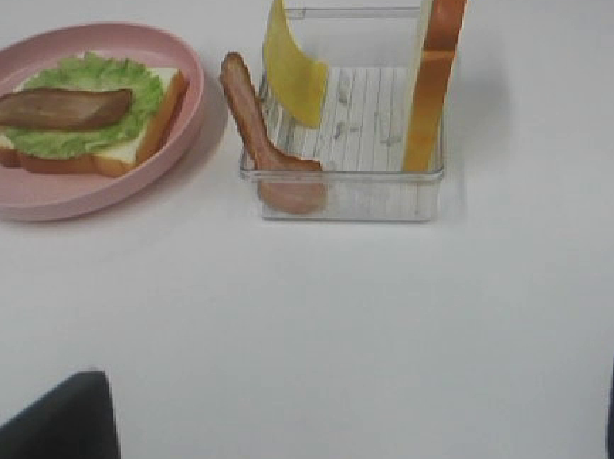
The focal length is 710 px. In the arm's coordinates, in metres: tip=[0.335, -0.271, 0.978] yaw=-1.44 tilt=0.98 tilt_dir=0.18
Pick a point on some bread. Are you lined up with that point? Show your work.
Bread: pixel (441, 16)
Going straight down, the gripper lands: below the image
Offset right in the image ~ 0.048 m
Offset up in the image ~ 0.296 m
Image right, in the arm's axes = (cos(yaw), sin(yaw)) = (cos(-1.44), sin(-1.44)) = (0.130, -0.991)
Image up, in the arm's axes = (-sin(yaw), cos(yaw)) = (0.991, 0.130)
Move = offset right * image right + offset up * image up = 0.048 * (0.130, -0.991) + 0.296 * (0.991, 0.130) = (0.300, -0.009) m
New position = tip + move = (0.335, -0.271) + (0.300, -0.009) = (0.635, -0.280) m
Length of the move = sqrt(0.300**2 + (-0.009)**2) = 0.300 m
Lined up (within 0.02 m)? 0.300 >= 0.02, so no
